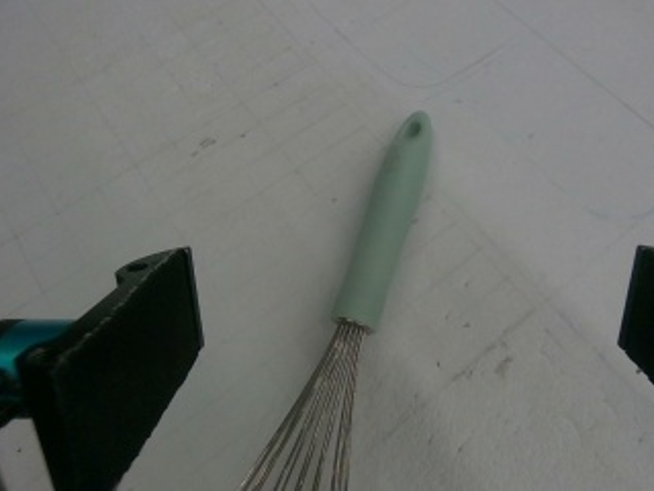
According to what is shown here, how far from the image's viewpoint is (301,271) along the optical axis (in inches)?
8.82

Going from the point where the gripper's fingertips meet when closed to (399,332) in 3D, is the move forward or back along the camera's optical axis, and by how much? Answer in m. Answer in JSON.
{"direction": "forward", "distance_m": 0.096}

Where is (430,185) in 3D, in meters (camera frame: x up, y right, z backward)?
(0.033, 0.056, -0.236)

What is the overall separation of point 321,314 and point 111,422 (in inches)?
5.94

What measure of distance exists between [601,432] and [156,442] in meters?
0.194

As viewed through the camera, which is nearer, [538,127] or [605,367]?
[605,367]

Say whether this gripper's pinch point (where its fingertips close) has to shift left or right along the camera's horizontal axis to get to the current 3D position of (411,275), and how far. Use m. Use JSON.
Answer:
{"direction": "right", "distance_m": 0.025}

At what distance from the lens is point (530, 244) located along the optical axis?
0.218 m

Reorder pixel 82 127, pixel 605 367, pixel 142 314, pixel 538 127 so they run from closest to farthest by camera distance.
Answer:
1. pixel 142 314
2. pixel 605 367
3. pixel 538 127
4. pixel 82 127

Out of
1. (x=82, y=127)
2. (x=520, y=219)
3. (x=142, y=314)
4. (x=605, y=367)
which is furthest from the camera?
(x=82, y=127)

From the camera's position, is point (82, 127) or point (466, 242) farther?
point (82, 127)

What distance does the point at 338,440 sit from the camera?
19.2 cm

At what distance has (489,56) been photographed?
266mm

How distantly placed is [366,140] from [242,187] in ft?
0.243

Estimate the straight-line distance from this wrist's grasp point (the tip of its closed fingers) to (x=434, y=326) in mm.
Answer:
106

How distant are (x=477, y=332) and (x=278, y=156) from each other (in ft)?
0.463

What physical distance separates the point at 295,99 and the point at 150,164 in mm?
91

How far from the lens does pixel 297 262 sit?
0.741ft

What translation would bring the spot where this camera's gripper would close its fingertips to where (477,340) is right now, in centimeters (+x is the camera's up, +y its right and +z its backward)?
(-3.6, 5.3, -9.1)

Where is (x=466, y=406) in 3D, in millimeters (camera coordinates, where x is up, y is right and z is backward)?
(-71, 62, -192)

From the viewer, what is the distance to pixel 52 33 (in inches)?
11.86

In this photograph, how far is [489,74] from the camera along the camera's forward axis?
261mm

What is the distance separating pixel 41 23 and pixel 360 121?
22.6cm

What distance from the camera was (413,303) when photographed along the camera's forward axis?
212mm

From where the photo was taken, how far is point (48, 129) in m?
0.272

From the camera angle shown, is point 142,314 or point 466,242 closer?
point 142,314

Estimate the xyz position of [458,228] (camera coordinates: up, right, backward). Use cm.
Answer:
(0.9, 6.8, -22.5)
